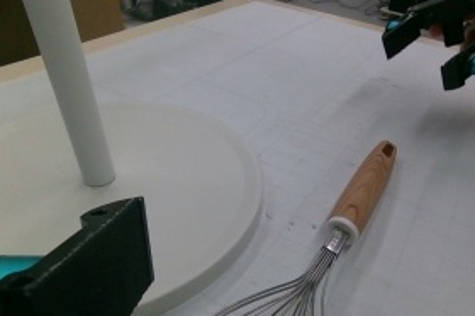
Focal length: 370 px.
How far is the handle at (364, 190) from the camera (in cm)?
23.9
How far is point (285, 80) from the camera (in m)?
0.409
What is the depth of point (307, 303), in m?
0.194
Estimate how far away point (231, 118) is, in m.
0.332
